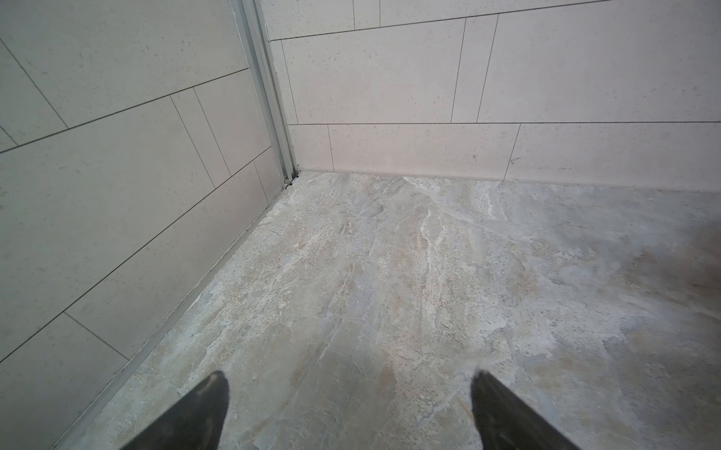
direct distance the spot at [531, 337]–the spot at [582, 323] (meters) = 0.049
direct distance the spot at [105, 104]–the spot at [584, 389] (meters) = 0.481
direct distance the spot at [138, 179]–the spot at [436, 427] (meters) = 0.370
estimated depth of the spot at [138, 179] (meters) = 0.285
